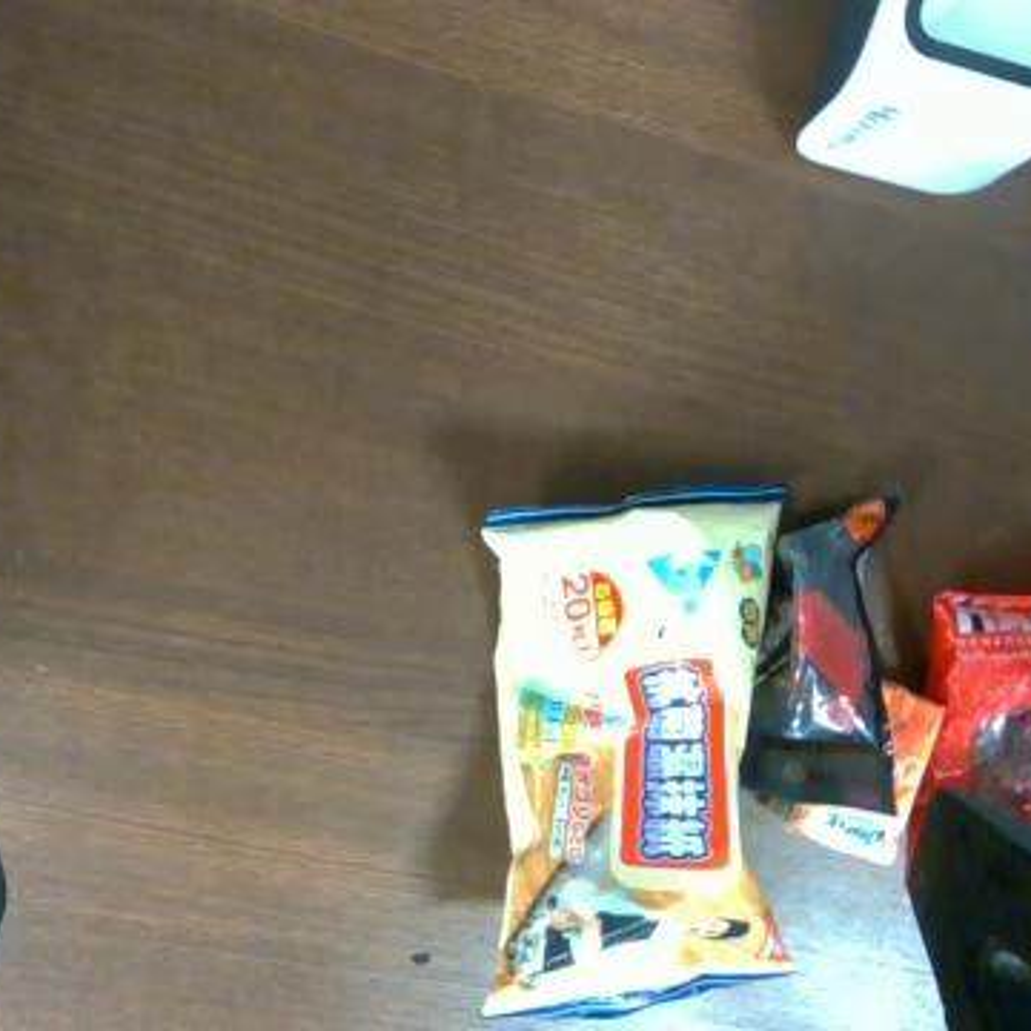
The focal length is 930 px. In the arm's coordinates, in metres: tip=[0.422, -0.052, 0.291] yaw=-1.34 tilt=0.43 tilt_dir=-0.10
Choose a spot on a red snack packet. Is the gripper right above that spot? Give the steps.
Red snack packet: pixel (1029, 654)
Spot straight below the gripper: (356, 562)
Error right in the picture: about 0.289 m
Error up in the picture: about -0.037 m
Picture right, in the arm's axes = (cos(yaw), sin(yaw)) = (cos(-1.34), sin(-1.34)) = (0.229, -0.973)
Picture up, in the arm's axes = (-sin(yaw), cos(yaw)) = (0.973, 0.229)
Move = error right * picture right + error up * picture up = 0.289 * (0.229, -0.973) + (-0.037) * (0.973, 0.229) = (0.030, -0.290) m
New position = tip + move = (0.422, -0.052) + (0.030, -0.290) = (0.452, -0.342) m
Distance to move = sqrt(0.030^2 + (-0.290)^2) = 0.292 m
Lined up (within 0.02 m)? 0.292 >= 0.02, so no
